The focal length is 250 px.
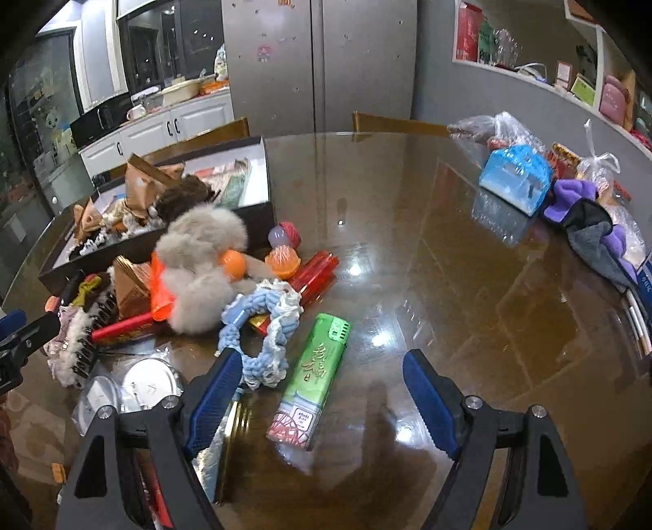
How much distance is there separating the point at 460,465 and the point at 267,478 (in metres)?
0.104

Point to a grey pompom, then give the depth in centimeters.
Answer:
[203,265], 13.6 centimeters

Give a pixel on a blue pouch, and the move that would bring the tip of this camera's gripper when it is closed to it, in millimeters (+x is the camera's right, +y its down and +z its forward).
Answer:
(515, 179), offset (275, -182, 125)

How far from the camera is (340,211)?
0.248 meters

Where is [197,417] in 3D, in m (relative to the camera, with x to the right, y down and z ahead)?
(-0.040, 0.043, 0.065)

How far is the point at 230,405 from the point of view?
4.99 inches

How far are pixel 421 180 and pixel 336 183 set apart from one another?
11.7 cm

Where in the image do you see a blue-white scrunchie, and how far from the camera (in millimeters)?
(261, 326), 147 millimeters

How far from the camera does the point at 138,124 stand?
107.4 cm

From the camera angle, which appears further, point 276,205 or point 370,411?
point 276,205

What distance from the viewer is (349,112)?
1.012m

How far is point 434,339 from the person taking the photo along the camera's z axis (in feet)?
0.505

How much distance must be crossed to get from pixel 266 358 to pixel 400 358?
0.269ft

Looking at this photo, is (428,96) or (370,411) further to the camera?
(428,96)

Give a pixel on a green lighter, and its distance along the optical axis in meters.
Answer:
[316, 376], 0.131 meters

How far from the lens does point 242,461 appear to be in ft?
0.351

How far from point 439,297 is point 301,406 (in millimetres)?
126

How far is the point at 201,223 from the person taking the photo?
14.6 cm

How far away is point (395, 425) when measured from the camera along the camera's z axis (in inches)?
4.71

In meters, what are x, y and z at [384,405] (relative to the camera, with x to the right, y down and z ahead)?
(0.036, 0.071, 0.128)

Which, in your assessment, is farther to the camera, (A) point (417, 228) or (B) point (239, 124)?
(B) point (239, 124)
